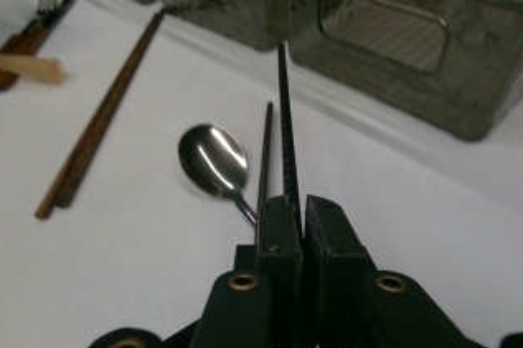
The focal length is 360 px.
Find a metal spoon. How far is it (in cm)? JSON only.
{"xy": [210, 152], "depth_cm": 20.8}
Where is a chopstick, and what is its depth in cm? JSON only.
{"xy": [60, 193], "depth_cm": 21.6}
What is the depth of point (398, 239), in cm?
16.9
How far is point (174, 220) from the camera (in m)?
0.196
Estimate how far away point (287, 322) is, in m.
0.075
